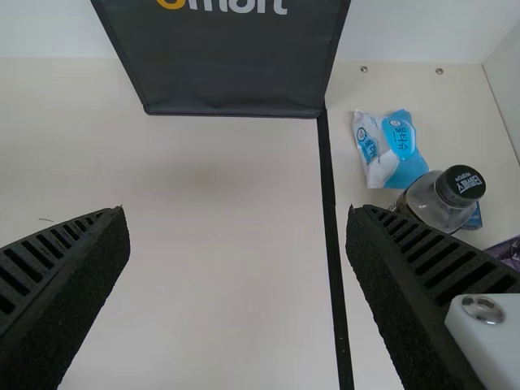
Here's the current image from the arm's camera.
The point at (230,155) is 0.00 m above the table.
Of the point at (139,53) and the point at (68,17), the point at (139,53) is higher.
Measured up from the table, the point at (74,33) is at 0.05 m.
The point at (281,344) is 0.00 m above the table.
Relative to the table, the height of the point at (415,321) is 0.36 m.
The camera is 0.44 m above the table.
